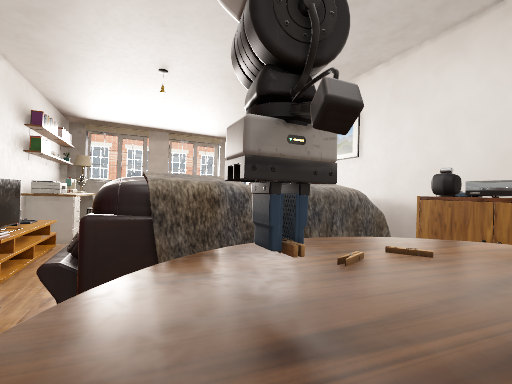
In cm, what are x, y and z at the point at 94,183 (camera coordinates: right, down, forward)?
(-390.5, -20.6, 661.6)

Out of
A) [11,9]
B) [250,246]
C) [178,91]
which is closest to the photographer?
[250,246]

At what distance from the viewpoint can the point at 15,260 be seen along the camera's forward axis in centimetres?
297.4

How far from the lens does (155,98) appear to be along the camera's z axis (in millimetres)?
4608

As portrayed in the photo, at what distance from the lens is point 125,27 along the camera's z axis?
262.0 centimetres

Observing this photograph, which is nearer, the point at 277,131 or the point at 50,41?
the point at 277,131

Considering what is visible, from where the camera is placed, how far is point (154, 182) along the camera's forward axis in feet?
3.19

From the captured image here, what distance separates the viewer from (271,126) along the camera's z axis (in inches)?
8.97

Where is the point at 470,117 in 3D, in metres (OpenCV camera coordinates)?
(1.800, -0.625, 2.295)

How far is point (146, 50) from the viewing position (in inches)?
119.61

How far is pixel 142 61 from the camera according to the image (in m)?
3.30

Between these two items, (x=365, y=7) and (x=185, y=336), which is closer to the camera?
(x=185, y=336)

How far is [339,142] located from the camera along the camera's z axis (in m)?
3.78

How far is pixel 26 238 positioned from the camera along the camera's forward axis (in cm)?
333.2

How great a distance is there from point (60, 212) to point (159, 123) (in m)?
2.98

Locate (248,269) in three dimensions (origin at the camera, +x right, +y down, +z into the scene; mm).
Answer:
(-10, 98, 347)

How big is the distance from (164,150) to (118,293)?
7453 mm

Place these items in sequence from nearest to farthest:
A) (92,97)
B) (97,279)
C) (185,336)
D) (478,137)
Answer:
1. (185,336)
2. (97,279)
3. (478,137)
4. (92,97)

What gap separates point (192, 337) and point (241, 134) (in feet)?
0.50

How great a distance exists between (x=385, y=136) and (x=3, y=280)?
156.96 inches

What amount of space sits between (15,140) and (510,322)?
497.9 centimetres

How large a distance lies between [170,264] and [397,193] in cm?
303.4

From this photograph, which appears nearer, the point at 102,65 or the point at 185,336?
the point at 185,336
